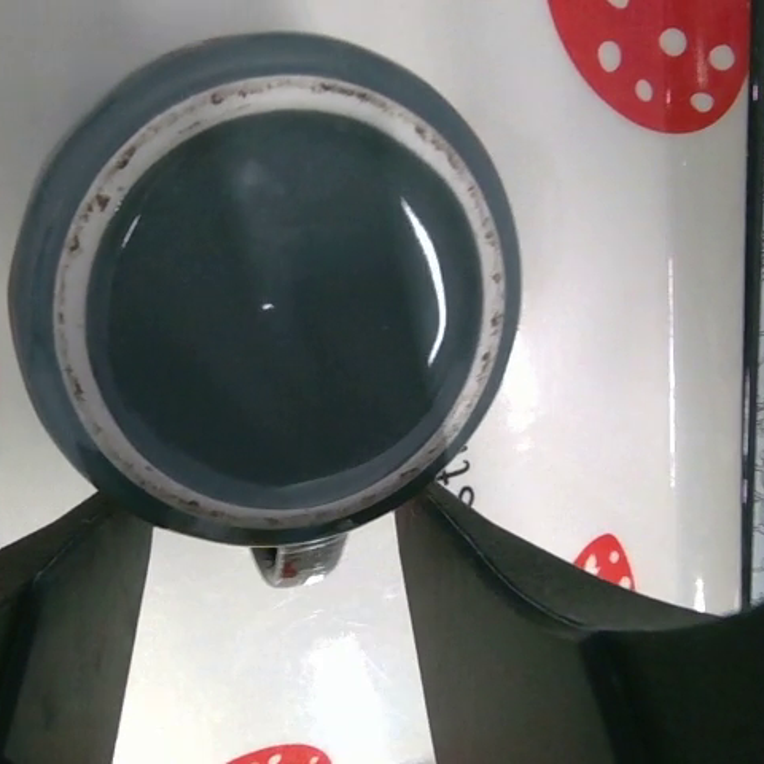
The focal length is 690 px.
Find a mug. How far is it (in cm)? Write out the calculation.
Location: (263, 277)
Edges: (83, 473), (450, 106)
Apparent size = √((450 − 83)² + (473 − 106)²) = 519 px
True size ≈ 8.0 cm
Distance = focal length × true size ÷ apparent size = 690 × 8.0 ÷ 519 = 10.6 cm
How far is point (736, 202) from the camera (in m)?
0.20
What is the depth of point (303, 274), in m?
0.10
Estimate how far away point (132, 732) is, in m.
0.22
